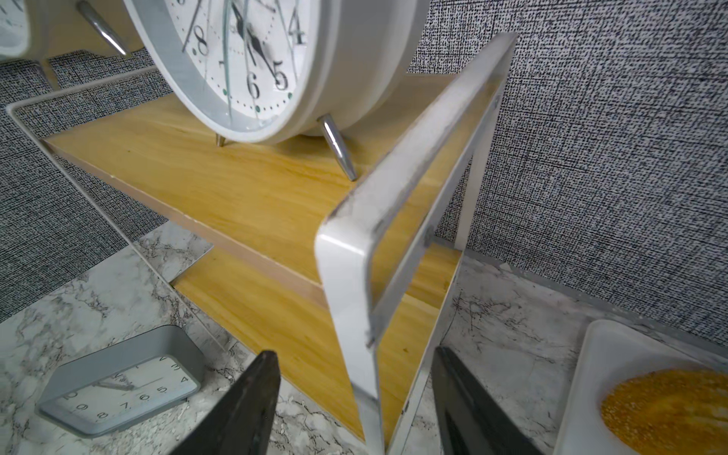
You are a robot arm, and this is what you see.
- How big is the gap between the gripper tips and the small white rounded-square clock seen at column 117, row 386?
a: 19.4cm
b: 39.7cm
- b: 39.7cm
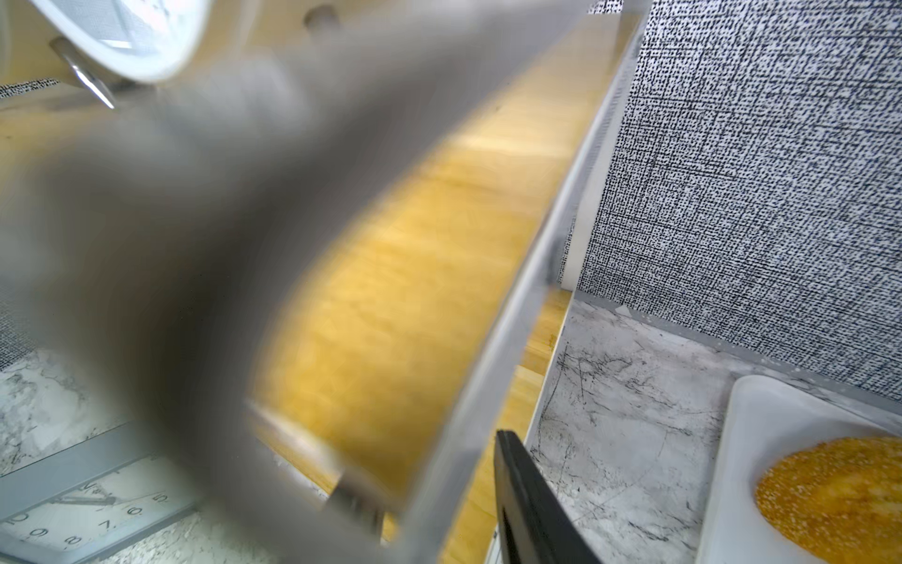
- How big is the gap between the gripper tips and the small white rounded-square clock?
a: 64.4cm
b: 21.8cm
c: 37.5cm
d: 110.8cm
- c: 37.5cm
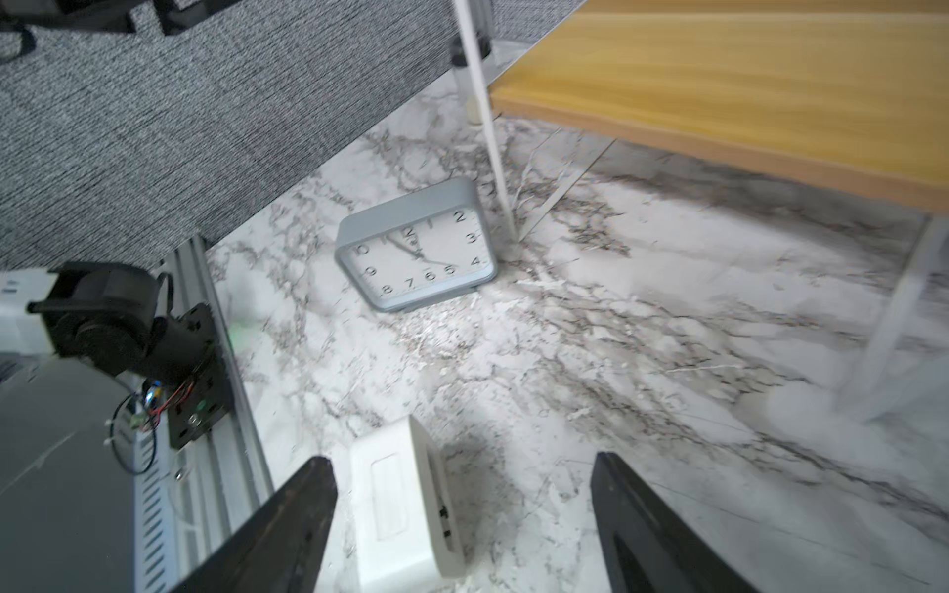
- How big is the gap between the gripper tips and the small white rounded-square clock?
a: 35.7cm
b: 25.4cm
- b: 25.4cm
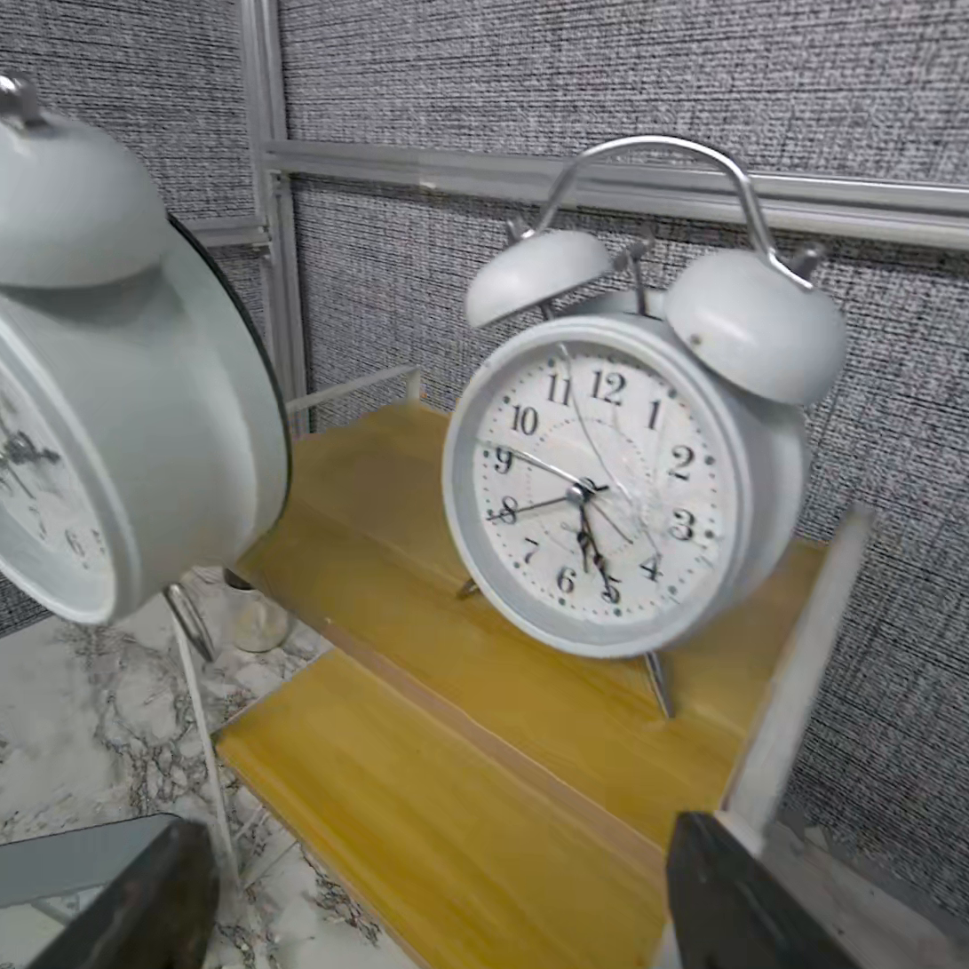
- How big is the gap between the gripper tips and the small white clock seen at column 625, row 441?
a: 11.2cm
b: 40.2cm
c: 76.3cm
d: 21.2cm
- a: 11.2cm
